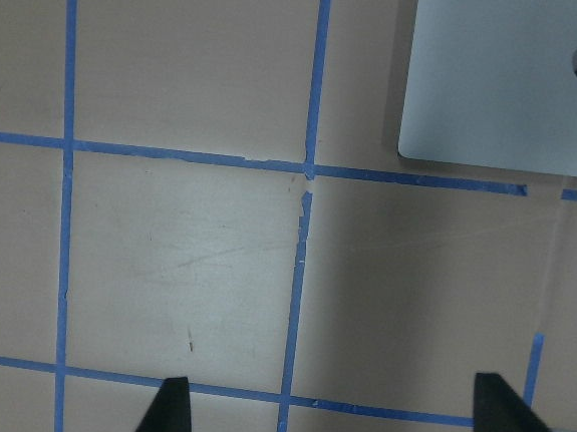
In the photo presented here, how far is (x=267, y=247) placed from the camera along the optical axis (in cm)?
46.4

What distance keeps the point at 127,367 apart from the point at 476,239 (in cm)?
37.9

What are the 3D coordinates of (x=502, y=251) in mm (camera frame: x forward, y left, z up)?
(446, -206, -34)

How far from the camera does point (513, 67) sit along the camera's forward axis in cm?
41.7

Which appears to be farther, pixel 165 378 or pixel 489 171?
pixel 165 378

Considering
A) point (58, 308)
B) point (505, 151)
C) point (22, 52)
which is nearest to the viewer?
point (505, 151)

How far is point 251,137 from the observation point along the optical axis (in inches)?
17.75

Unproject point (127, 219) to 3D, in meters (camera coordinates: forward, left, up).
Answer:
(0.471, 0.162, -0.003)

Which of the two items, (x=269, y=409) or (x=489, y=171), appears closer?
(x=489, y=171)

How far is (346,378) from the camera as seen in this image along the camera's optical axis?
47.5 centimetres

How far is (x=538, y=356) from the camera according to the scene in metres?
0.46

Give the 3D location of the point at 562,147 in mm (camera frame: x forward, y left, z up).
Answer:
(423, -250, 62)

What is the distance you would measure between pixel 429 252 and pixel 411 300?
5.1 cm

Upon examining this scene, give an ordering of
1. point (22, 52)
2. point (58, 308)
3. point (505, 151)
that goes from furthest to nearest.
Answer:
point (58, 308), point (22, 52), point (505, 151)

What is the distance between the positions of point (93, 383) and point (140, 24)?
0.37m

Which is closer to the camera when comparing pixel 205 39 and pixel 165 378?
pixel 205 39

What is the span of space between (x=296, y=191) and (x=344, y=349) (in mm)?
167

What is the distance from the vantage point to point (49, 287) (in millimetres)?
488

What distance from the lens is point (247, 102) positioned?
0.45m

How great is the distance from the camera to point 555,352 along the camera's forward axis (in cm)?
45.5

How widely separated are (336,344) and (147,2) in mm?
381

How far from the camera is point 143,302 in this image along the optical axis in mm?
482

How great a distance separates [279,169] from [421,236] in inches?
6.00
